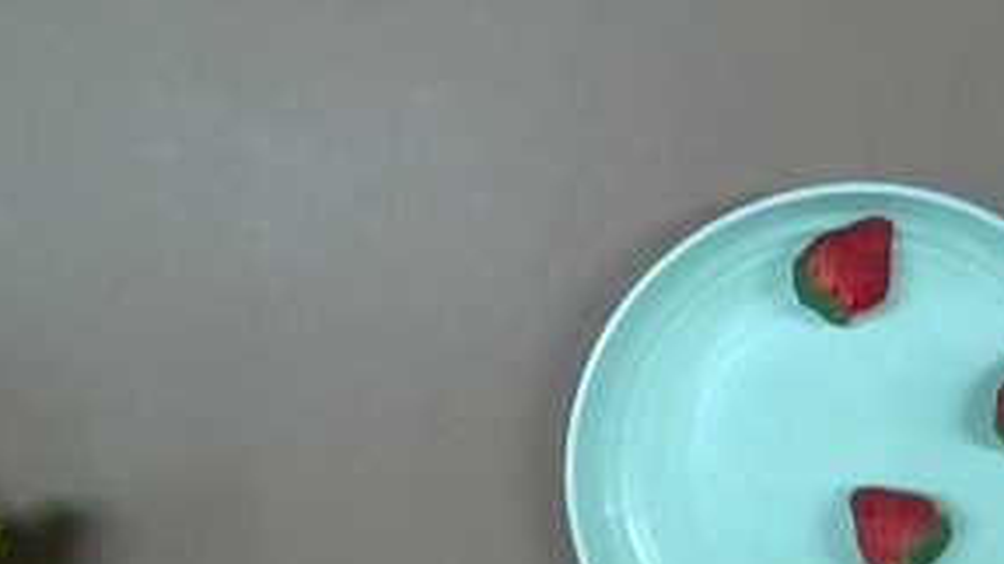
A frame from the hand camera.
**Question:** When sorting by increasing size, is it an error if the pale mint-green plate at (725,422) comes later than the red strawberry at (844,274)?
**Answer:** no

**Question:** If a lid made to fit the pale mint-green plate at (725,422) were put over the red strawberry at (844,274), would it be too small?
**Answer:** no

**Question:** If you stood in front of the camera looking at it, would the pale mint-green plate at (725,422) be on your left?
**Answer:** yes

